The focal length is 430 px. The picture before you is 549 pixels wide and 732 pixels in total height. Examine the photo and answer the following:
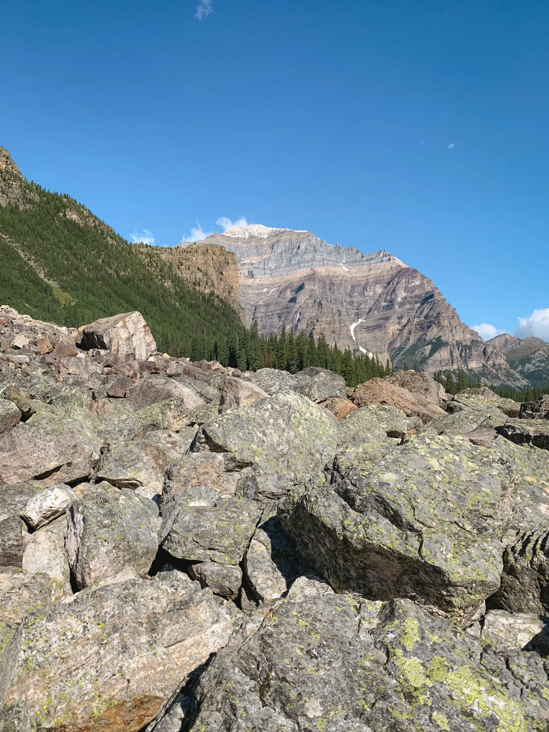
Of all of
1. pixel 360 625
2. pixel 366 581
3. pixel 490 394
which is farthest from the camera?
pixel 490 394

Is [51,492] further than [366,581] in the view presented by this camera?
Yes

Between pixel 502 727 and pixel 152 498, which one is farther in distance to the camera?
pixel 152 498

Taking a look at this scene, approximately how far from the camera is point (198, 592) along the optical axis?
7.25m

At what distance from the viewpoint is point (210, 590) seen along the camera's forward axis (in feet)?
24.6

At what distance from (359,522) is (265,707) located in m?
3.02

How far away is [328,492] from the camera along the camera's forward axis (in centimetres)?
779

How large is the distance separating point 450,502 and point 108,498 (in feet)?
23.0

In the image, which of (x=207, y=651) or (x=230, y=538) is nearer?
(x=207, y=651)

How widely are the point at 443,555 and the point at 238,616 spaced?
357cm

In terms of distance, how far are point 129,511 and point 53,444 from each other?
4.93 metres

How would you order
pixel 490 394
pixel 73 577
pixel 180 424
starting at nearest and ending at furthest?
pixel 73 577 → pixel 180 424 → pixel 490 394

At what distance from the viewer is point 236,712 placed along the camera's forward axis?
4.55m

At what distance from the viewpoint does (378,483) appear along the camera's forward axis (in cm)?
741

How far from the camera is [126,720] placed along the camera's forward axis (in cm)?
570

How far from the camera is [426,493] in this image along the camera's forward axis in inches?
289

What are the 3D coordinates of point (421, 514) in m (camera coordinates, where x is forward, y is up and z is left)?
(6.89, -2.37, -2.36)

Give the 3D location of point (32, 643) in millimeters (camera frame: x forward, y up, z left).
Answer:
(5832, -3756, 3271)

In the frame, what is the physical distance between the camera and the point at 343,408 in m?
20.7

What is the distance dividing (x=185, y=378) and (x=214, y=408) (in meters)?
10.9

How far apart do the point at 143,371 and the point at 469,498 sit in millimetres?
29549

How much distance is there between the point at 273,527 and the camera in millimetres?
9117

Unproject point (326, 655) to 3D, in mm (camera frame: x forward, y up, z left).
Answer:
(5266, -3531, -631)
